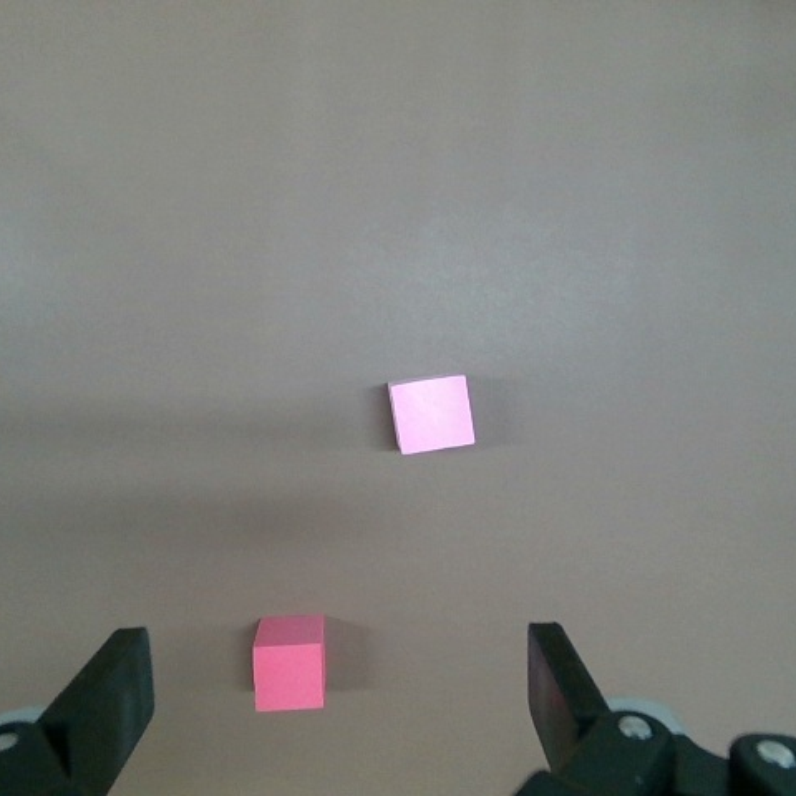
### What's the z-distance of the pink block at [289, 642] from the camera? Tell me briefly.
From where the picture was taken, the pink block at [289, 642] is about 56.0 cm away.

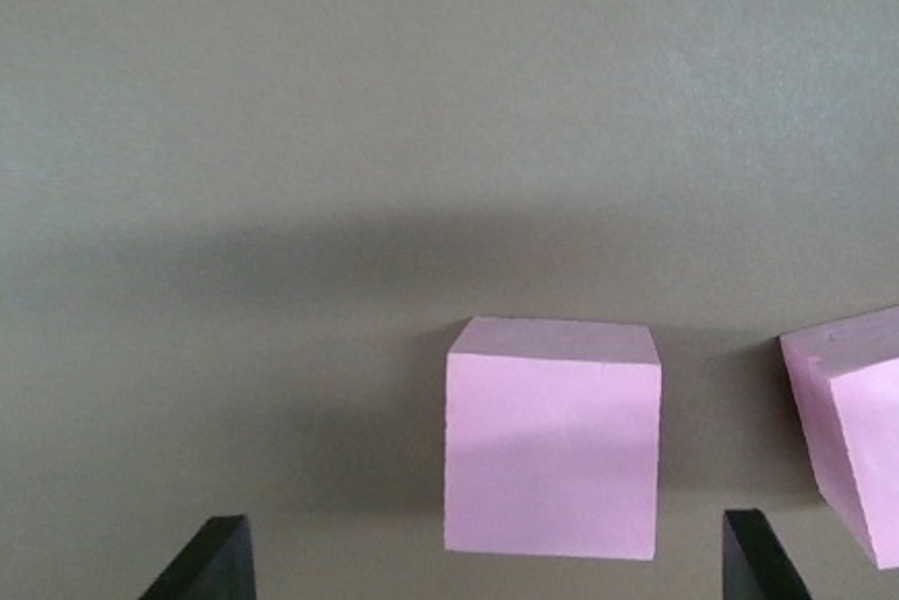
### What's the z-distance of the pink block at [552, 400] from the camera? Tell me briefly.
From where the picture was taken, the pink block at [552, 400] is about 22.8 cm away.

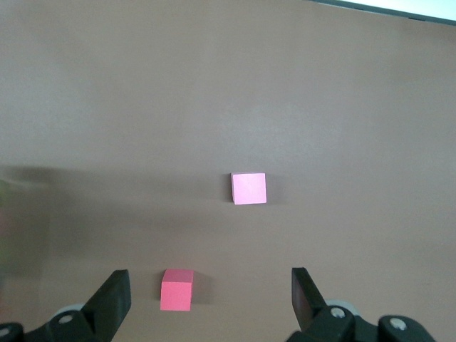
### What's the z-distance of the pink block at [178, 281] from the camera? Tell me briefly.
From where the picture was taken, the pink block at [178, 281] is about 55.0 cm away.

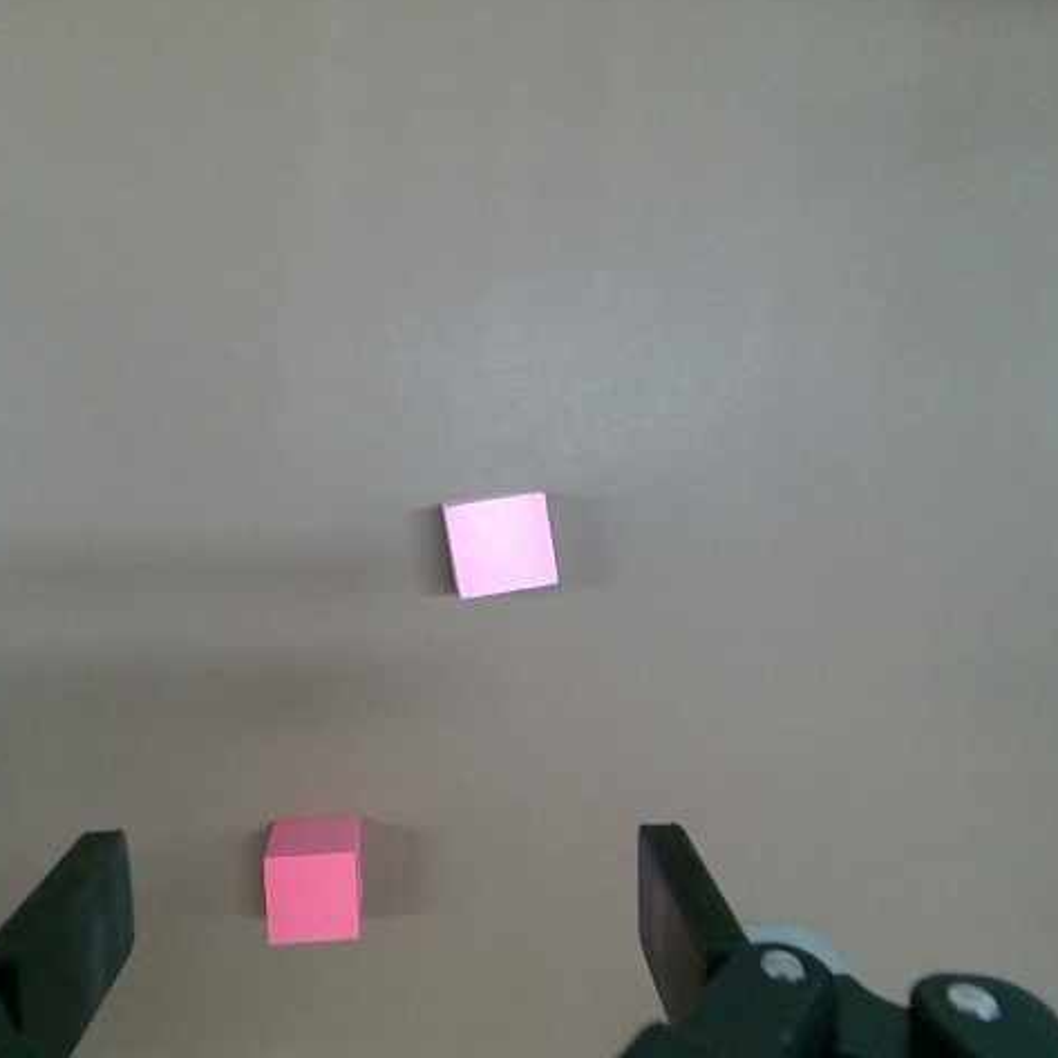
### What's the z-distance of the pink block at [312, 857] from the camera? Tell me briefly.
From where the picture was taken, the pink block at [312, 857] is about 55.7 cm away.

